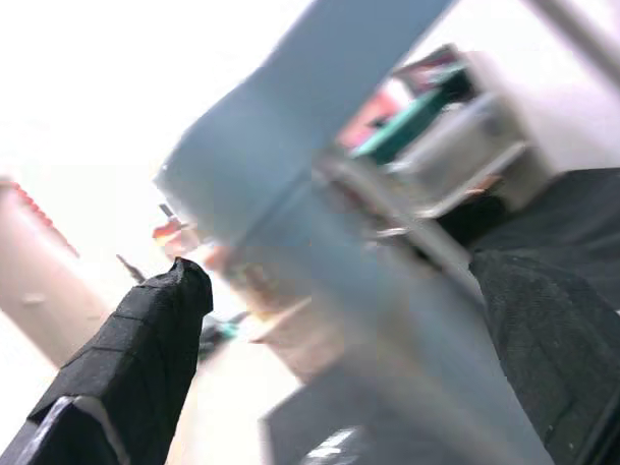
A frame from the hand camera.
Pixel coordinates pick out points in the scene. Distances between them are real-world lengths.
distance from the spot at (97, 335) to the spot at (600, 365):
81 mm
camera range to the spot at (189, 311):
90 mm
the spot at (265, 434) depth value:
813 mm
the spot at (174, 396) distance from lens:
80 mm
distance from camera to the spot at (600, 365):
62 mm
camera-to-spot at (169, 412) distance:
78 mm
